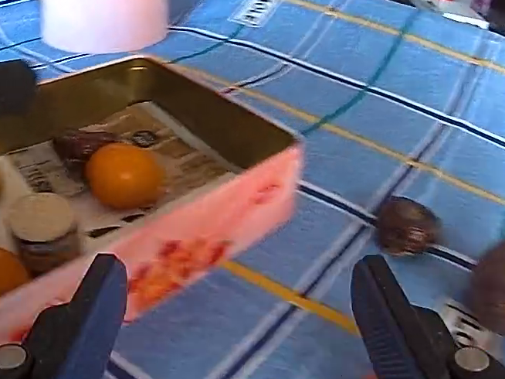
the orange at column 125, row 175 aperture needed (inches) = 1.6
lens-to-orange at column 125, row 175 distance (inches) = 9.5
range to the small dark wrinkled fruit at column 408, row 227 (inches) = 9.1
